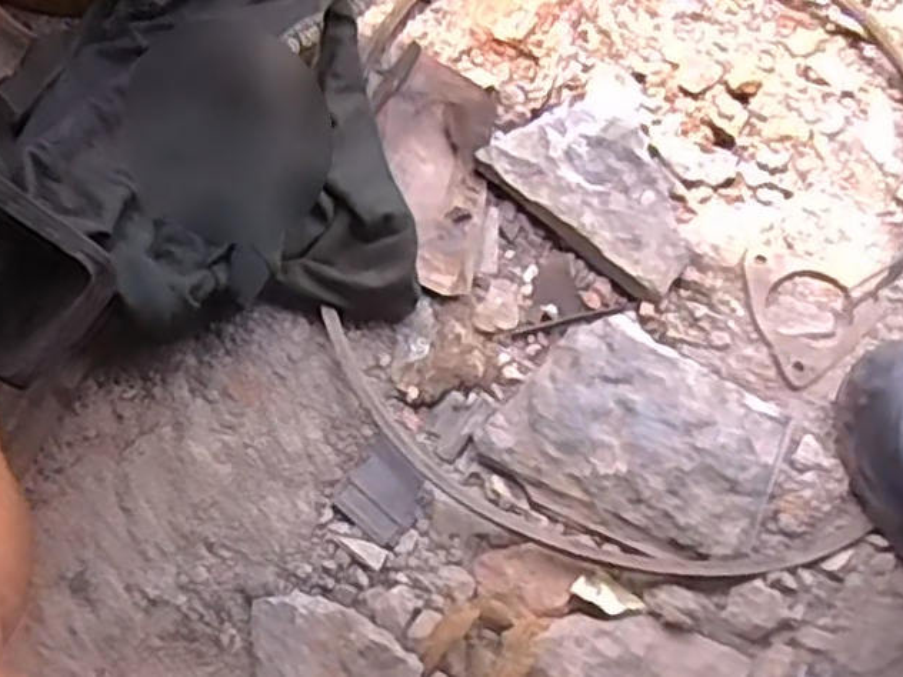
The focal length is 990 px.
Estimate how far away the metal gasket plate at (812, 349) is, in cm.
65.2
